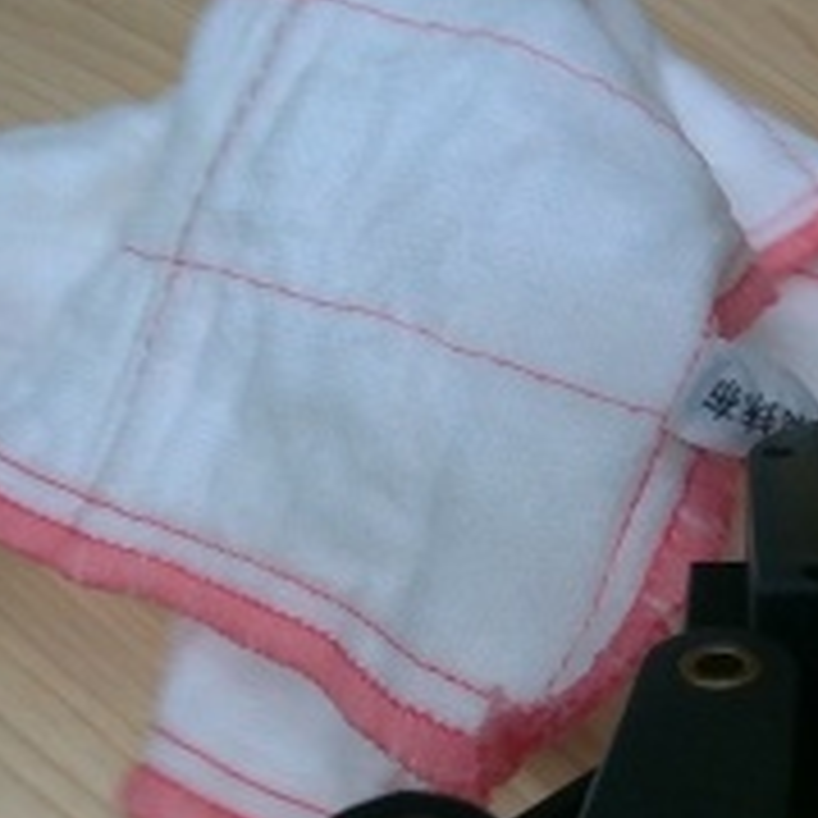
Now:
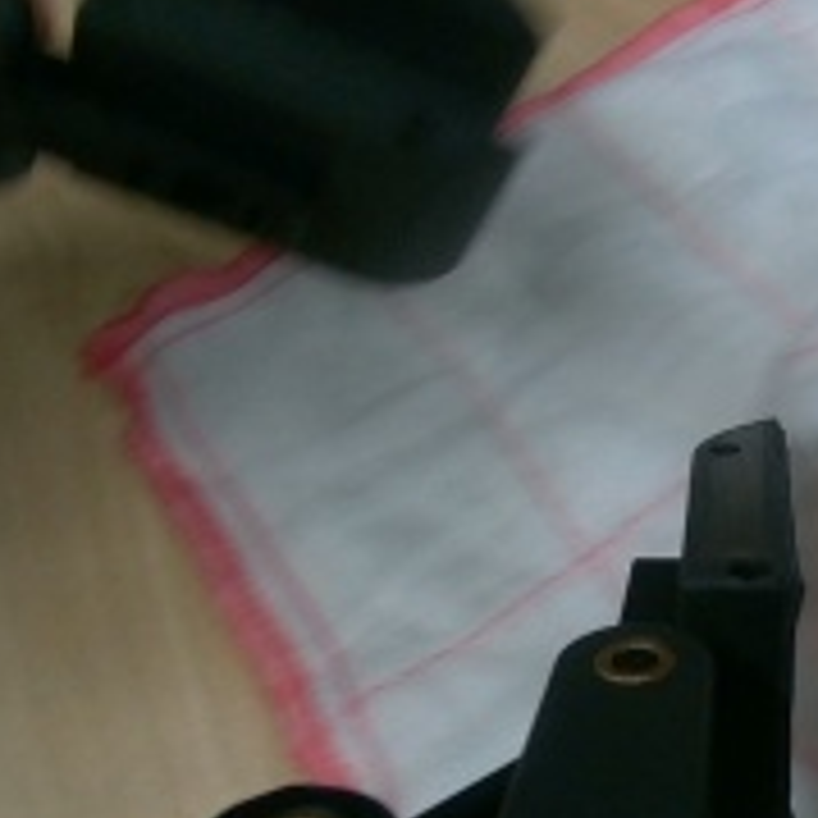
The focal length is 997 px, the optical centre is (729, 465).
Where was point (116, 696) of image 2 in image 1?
out of view
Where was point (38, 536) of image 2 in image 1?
out of view
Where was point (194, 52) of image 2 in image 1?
out of view
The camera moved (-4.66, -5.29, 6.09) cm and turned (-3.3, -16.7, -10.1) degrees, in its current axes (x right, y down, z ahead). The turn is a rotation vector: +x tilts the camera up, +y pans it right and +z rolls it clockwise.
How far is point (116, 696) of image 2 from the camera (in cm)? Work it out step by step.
Same point in image 1: out of view, so can't triangulate
Estimated depth ≈ 14.3 cm
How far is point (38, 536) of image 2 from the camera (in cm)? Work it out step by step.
Same point in image 1: out of view, so can't triangulate
Estimated depth ≈ 16.0 cm
